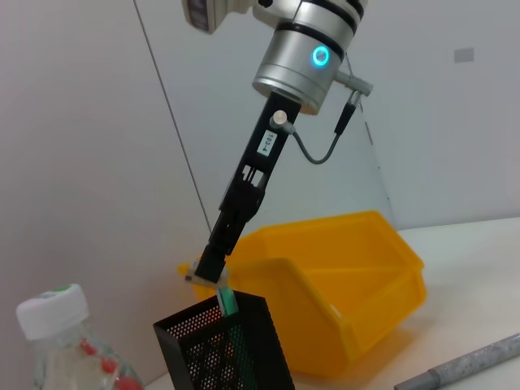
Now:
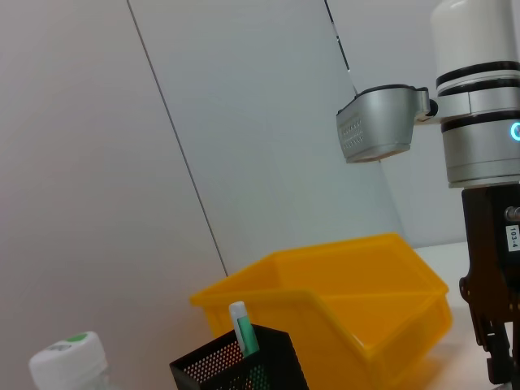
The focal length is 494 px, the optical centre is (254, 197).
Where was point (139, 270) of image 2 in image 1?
[129, 239]
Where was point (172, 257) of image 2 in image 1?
[162, 227]
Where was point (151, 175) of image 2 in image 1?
[144, 147]
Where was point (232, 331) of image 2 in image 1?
[215, 297]
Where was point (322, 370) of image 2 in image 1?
[299, 336]
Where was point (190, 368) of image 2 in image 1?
[173, 328]
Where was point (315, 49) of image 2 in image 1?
hidden
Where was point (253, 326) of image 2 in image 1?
[233, 291]
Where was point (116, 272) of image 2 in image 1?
[107, 240]
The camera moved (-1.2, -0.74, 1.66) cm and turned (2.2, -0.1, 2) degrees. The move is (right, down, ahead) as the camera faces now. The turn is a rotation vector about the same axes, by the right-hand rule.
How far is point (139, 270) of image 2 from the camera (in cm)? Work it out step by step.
Match in image 1: (129, 239)
Lens distortion: small
Without the rotation = (129, 239) rotated by (-2.2, 0.1, -2) degrees = (131, 262)
Parallax in x = 131 − 139 = -8 px, too small to triangulate
Depth ≈ 56.9 cm
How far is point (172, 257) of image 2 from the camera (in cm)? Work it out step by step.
Match in image 1: (162, 227)
Lens distortion: small
Without the rotation = (162, 227) rotated by (-2.2, 0.1, -2) degrees = (164, 249)
Parallax in x = 164 − 172 = -8 px, too small to triangulate
Depth ≈ 59.9 cm
